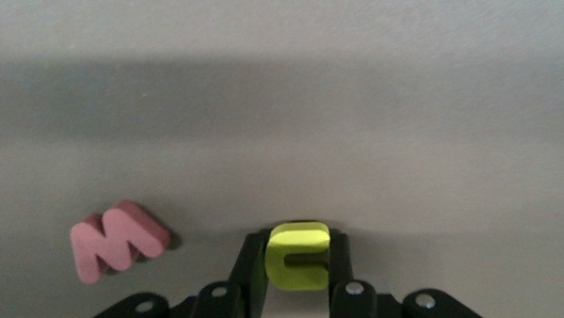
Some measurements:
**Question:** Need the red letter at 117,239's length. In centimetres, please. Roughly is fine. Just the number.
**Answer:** 3

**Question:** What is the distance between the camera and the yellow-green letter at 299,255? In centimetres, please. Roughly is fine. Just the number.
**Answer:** 15

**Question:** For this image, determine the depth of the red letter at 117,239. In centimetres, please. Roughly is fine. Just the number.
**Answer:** 16

